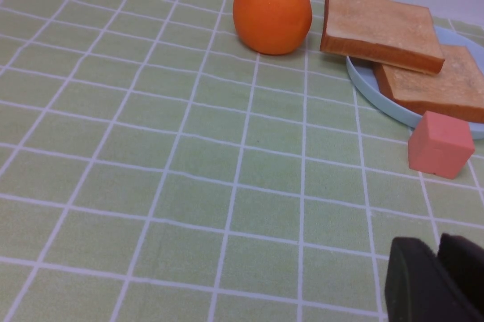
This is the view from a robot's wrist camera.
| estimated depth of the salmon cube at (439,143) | 30 centimetres. |
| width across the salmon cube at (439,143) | 5 centimetres. |
